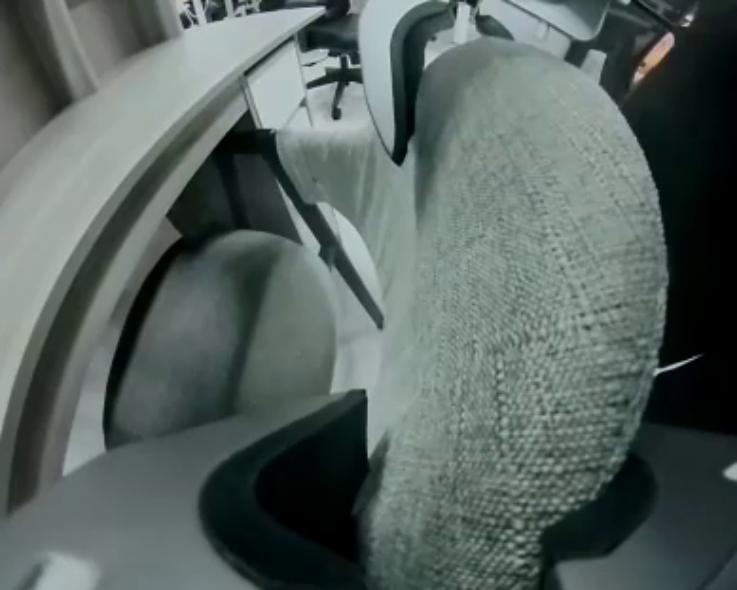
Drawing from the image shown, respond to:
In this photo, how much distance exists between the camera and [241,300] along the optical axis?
45.4cm

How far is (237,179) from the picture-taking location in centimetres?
53.0

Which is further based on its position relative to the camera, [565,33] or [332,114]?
[332,114]

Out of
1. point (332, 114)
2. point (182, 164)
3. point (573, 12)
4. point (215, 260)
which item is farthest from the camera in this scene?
point (332, 114)

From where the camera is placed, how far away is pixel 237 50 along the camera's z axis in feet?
1.053

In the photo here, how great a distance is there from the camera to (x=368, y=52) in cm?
12.7

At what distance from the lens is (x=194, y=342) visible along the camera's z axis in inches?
16.72

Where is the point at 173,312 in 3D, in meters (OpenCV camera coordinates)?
(-0.325, 0.035, 0.451)

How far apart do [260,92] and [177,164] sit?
8.72 inches

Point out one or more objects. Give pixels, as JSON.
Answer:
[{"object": "woven backrest", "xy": [533, 342]}]

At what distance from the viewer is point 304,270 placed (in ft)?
1.626

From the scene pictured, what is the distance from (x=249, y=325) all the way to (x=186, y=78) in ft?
1.155

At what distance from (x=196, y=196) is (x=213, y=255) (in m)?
0.205

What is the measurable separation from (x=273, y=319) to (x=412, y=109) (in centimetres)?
37.2

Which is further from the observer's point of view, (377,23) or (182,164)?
(182,164)

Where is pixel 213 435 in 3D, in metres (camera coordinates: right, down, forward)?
(-0.029, 0.026, 0.049)

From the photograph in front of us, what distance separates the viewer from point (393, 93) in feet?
0.447

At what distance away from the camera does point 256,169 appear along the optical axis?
50.1 centimetres
